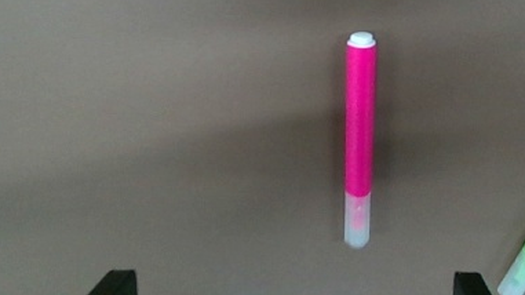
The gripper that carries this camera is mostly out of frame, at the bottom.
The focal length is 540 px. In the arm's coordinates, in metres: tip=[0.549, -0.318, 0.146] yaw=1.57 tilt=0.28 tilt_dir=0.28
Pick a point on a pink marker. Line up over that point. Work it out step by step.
Pink marker: pixel (361, 44)
Spot straight below the gripper: (291, 99)
Error right in the image ≈ 0.039 m
Error up in the image ≈ 0.033 m
Image right, in the arm's axes = (cos(yaw), sin(yaw)) = (cos(1.57), sin(1.57)) = (0.001, 1.000)
Image up, in the arm's axes = (-sin(yaw), cos(yaw)) = (-1.000, 0.001)
Move = error right · image right + error up · image up = 0.039 · (0.001, 1.000) + 0.033 · (-1.000, 0.001) = (-0.033, 0.039) m
Target = tip + move = (0.549, -0.318) + (-0.033, 0.039) = (0.516, -0.279) m
Distance to move = √((-0.033)² + 0.039²) = 0.051 m
Lined up to begin with (within 0.02 m)? 0.051 ≥ 0.02, so no
